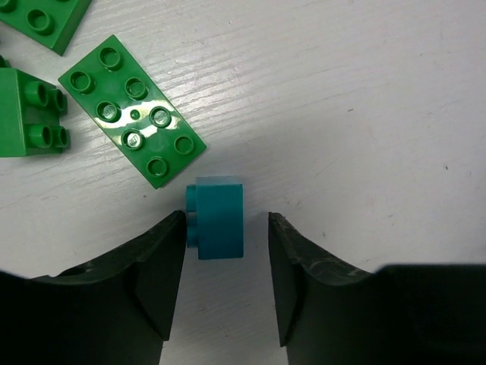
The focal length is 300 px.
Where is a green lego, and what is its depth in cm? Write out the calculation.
Location: (108, 84)
Endpoints: (85, 57), (180, 170)
Size in pixels = √((180 − 85)² + (170 − 57)²) = 148 px
True size ≈ 6.2 cm
Distance = focal length × true size ÷ size in pixels = 300 × 6.2 ÷ 148 = 12.6 cm
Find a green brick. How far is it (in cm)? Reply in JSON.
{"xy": [33, 103], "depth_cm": 11.1}
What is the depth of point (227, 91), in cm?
14.7
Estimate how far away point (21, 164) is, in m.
0.137
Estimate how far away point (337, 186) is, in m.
0.162
